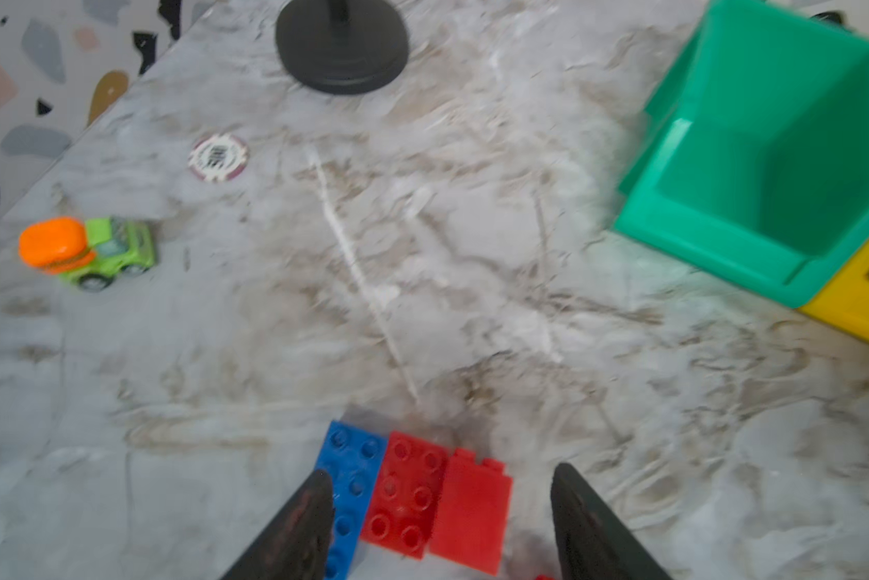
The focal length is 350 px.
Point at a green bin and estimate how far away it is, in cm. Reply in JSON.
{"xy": [758, 186], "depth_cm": 27.8}
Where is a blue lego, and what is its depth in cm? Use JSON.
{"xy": [352, 452], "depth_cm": 17.7}
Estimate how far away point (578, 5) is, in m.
0.358
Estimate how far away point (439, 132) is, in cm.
28.2
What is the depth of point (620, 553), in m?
0.063
